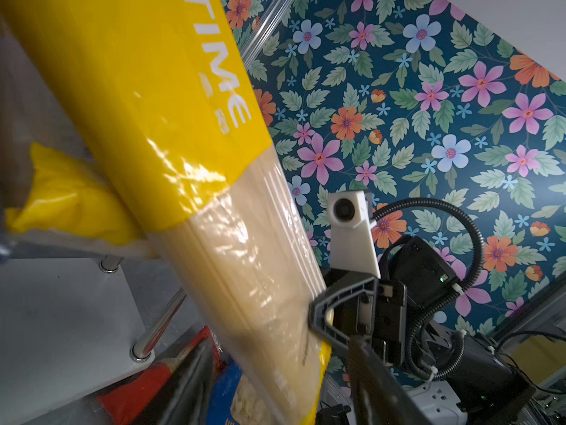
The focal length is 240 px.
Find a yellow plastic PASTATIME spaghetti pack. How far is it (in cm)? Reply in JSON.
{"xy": [139, 65], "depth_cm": 7.3}
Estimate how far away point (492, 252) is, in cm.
60.4
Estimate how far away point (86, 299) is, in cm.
35.6
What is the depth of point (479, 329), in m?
0.62
